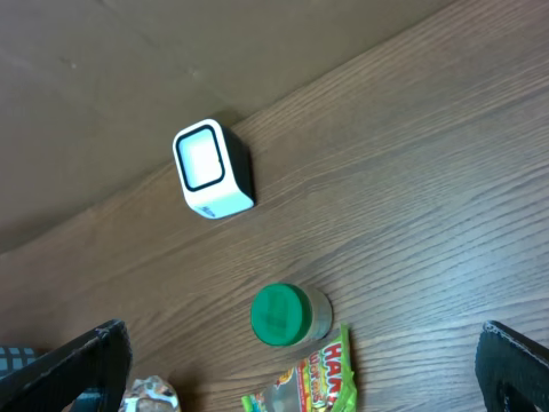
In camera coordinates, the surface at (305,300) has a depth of 397 millimetres.
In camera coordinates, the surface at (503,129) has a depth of 399 millimetres.
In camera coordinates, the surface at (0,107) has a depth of 524 millimetres.
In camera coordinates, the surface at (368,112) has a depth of 495 millimetres.
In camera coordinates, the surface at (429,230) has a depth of 416 millimetres.
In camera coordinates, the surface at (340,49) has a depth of 515 millimetres.
